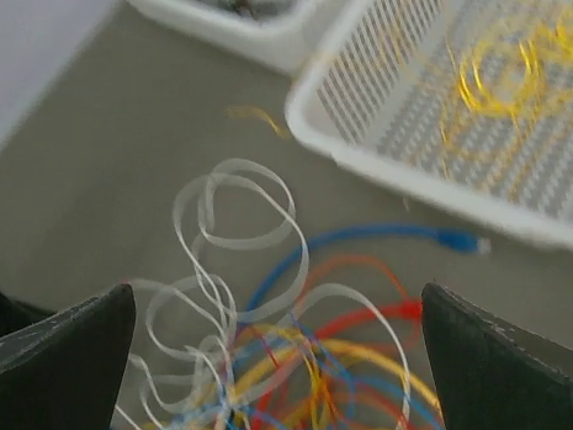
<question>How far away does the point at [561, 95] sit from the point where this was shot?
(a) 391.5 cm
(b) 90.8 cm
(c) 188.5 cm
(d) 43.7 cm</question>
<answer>d</answer>
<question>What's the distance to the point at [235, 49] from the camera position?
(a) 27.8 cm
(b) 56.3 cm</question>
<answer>b</answer>
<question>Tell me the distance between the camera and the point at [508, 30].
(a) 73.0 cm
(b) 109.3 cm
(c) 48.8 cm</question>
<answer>c</answer>
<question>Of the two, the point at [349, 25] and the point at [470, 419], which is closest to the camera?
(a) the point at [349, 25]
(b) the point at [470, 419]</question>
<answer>b</answer>
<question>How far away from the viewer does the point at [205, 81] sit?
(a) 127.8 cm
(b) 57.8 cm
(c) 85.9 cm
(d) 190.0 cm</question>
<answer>b</answer>
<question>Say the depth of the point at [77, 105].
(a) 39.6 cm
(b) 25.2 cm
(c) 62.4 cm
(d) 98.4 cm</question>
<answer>c</answer>
